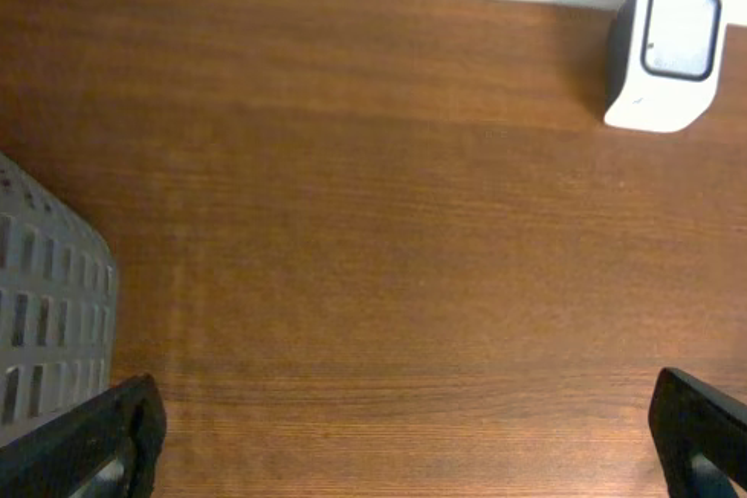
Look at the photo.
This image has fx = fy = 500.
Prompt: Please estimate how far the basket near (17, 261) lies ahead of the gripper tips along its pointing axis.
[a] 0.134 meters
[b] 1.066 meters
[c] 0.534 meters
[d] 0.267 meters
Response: [a]

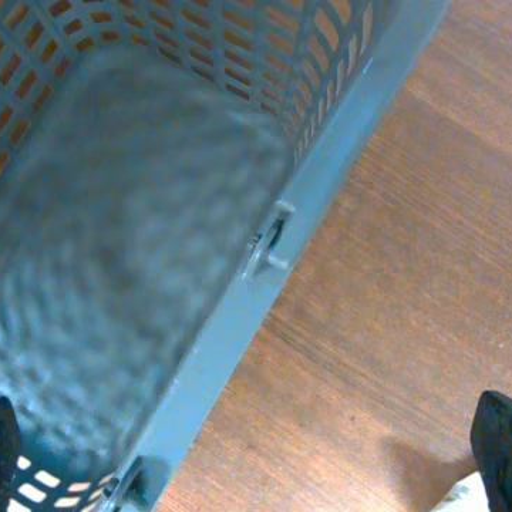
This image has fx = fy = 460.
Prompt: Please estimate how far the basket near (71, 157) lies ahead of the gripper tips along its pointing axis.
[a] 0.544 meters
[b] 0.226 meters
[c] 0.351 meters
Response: [c]

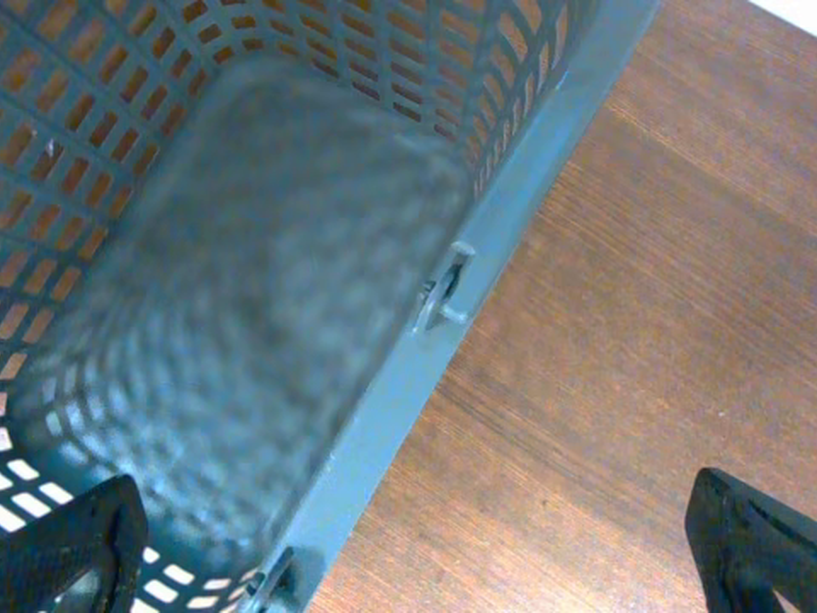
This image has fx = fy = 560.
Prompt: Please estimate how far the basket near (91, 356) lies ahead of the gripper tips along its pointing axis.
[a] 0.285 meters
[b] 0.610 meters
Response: [a]

